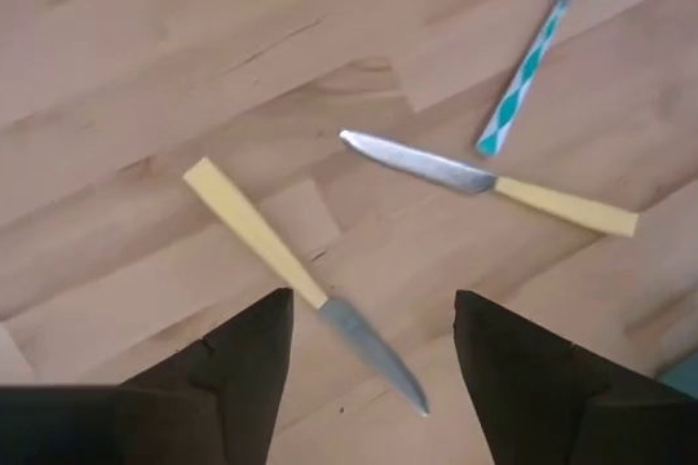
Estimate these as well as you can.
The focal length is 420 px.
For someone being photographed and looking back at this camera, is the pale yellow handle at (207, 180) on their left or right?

right

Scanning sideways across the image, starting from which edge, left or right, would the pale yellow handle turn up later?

right

